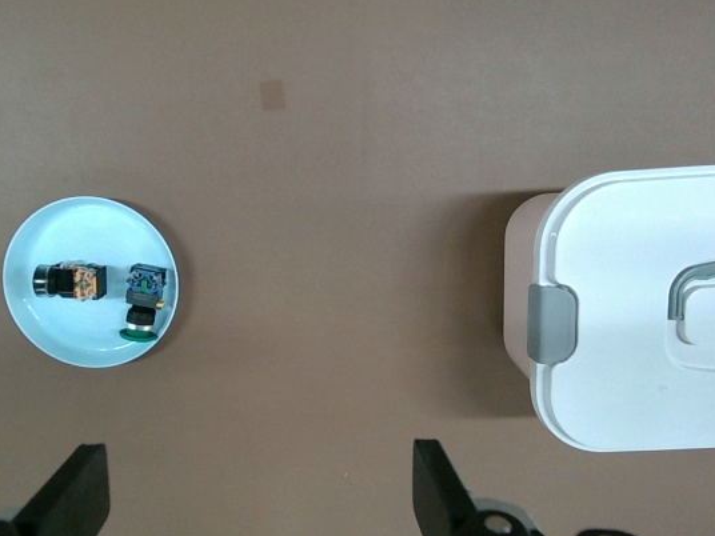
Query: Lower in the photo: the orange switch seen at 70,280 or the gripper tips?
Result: The gripper tips are lower in the photo.
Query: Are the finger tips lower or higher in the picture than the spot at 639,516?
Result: The finger tips are higher in the picture.
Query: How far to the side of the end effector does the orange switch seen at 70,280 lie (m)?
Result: To be in line with the orange switch seen at 70,280, the fingertips should slide 0.222 m left.
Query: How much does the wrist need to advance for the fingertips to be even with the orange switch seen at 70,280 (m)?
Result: Measured along the approach axis, the fingertips are short of the orange switch seen at 70,280 by 0.364 m.
